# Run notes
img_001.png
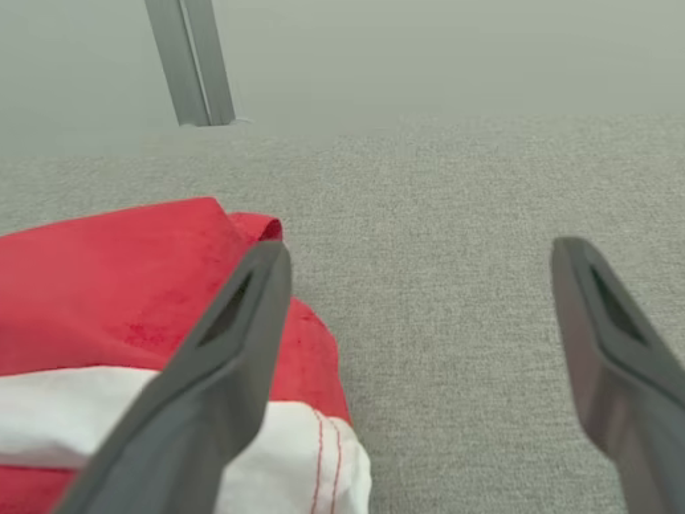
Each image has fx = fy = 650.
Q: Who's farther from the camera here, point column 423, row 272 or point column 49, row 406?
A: Probably point column 423, row 272.
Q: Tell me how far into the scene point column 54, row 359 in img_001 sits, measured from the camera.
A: Approximately 7.7 inches.
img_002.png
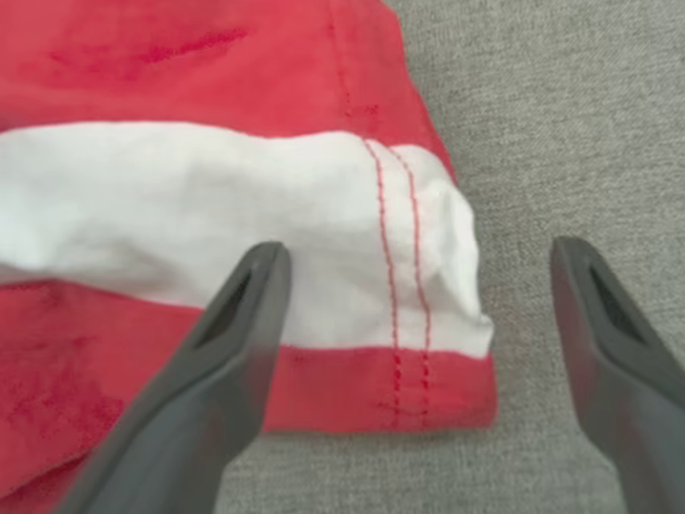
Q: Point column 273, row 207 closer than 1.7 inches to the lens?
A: no
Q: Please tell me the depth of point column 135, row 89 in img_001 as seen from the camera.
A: Somewhere near 32.1 inches.
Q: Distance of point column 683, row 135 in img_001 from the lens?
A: Depth: 16.0 inches.
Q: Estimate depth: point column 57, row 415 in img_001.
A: I'd estimate 7.2 inches.
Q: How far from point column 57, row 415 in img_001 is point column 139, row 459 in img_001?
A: I'd say 5.0 inches.
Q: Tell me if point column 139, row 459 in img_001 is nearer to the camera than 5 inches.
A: yes
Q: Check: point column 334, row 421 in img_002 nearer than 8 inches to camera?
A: yes
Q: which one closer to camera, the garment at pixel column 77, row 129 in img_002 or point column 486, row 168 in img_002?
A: The garment at pixel column 77, row 129 in img_002 is in front.
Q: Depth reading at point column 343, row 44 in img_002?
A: Roughly 5.0 inches.
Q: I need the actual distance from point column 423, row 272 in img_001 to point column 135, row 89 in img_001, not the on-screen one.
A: Just about 24.7 inches.
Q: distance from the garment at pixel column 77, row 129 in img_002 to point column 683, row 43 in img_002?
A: It's about 5.2 inches.
